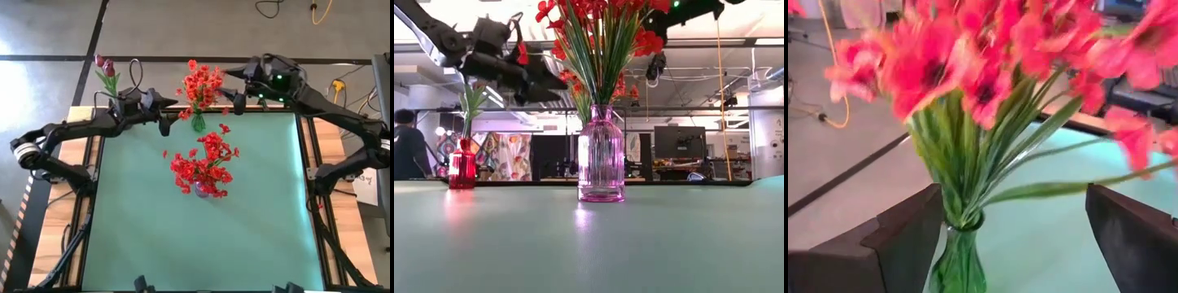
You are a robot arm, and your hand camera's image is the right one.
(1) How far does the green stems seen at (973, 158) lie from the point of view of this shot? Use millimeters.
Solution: The camera is separated from the green stems seen at (973, 158) by 184 mm.
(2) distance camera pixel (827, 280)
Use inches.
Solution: Measured from the camera, pixel (827, 280) is 1.7 in away.
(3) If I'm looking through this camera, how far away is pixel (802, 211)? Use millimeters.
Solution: The distance from the camera to pixel (802, 211) is 1415 mm.
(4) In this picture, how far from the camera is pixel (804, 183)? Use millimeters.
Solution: In camera coordinates, pixel (804, 183) has a depth of 1588 mm.
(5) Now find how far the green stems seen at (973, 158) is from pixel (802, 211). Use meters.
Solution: Between pixel (802, 211) and the green stems seen at (973, 158), the distance is 1.591 m.
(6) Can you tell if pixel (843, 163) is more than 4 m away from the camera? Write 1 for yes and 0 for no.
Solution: 0
